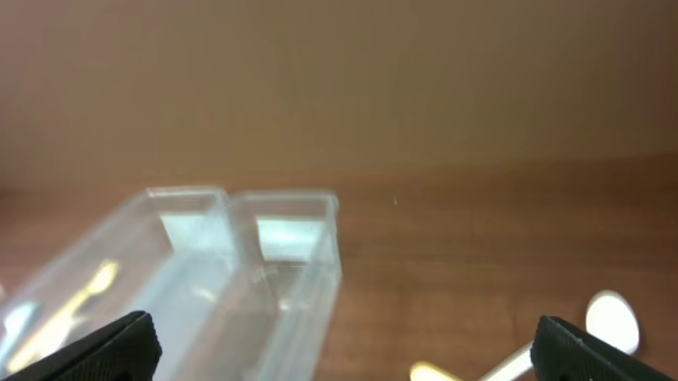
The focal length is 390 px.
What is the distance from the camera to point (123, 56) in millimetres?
650

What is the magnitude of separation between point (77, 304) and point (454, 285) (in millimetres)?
450

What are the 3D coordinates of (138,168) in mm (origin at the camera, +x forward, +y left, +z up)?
(772, 397, 44)

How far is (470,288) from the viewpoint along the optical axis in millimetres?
397

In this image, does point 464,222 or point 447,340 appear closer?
point 447,340

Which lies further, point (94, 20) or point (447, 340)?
point (94, 20)

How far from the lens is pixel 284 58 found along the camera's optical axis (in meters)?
0.596

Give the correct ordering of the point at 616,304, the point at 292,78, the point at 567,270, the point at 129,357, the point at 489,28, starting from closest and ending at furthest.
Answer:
the point at 129,357
the point at 616,304
the point at 567,270
the point at 489,28
the point at 292,78

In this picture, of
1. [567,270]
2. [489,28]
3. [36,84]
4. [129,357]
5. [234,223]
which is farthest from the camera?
[36,84]

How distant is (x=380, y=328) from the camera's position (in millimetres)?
373

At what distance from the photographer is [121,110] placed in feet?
2.325

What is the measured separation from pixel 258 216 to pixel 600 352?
40.5cm

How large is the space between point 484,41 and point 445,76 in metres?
0.069

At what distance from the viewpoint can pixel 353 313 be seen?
1.296 ft

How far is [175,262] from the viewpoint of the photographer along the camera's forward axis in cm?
46.1

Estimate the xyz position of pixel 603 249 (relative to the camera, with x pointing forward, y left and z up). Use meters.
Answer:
(0.411, -0.285, -0.064)

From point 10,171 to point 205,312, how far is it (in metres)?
0.733

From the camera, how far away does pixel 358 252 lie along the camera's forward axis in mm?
478

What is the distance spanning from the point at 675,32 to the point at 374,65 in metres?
0.382

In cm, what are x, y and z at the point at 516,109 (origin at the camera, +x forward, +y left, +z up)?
(56.6, -26.2, 11.9)

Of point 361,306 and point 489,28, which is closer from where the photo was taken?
point 361,306

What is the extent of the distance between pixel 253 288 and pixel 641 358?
371mm

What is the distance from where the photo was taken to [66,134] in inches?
30.12
